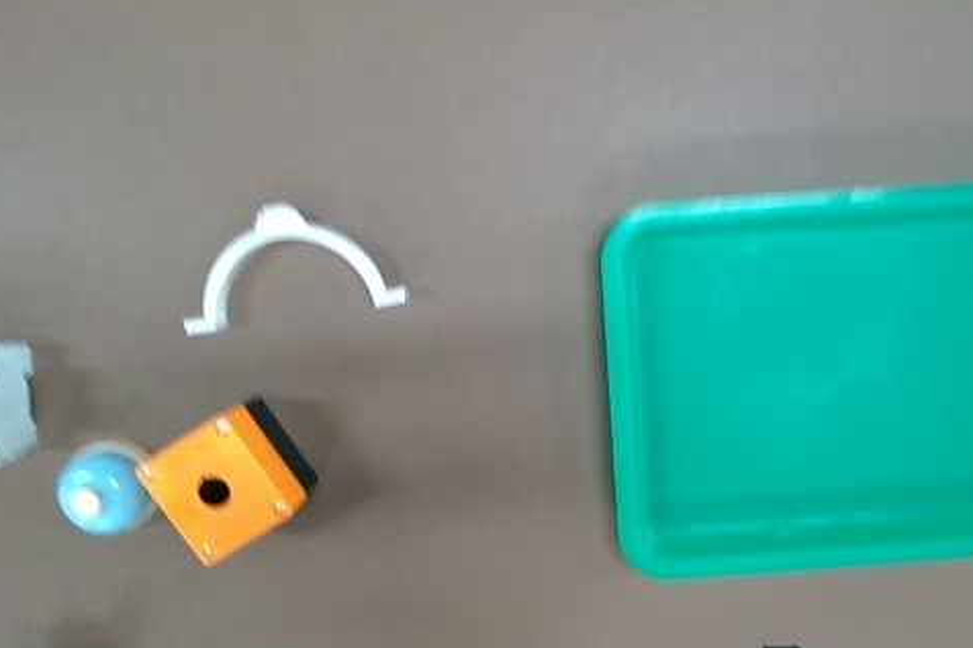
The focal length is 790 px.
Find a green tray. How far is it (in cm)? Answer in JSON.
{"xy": [847, 371], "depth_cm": 56.8}
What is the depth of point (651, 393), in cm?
56.9
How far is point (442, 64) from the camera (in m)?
0.519
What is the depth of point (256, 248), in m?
0.539
